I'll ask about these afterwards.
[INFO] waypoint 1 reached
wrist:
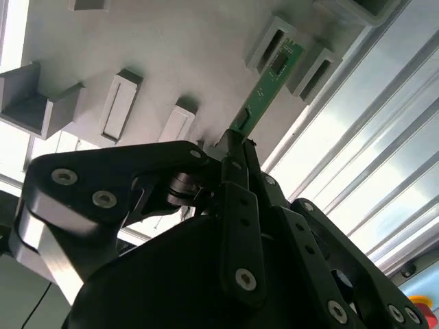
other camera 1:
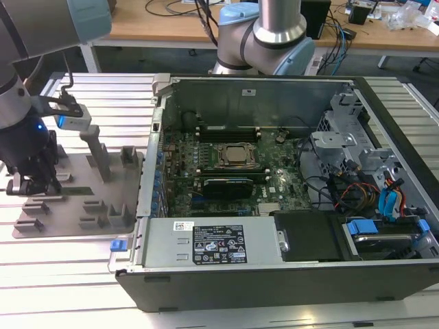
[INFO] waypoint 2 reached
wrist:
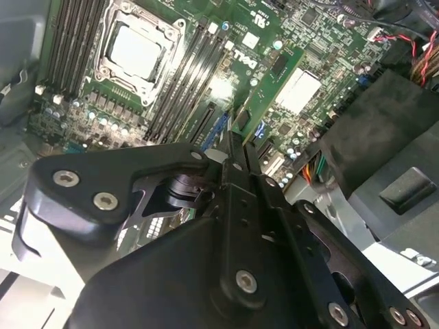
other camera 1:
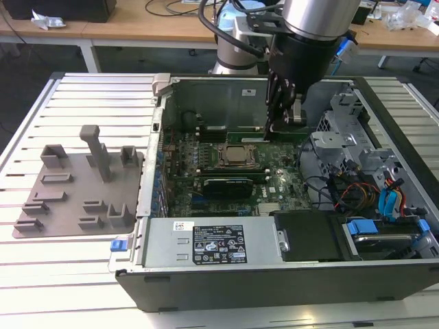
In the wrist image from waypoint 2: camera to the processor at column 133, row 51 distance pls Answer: 10.8 in
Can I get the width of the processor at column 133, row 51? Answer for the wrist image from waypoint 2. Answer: 1.8 in
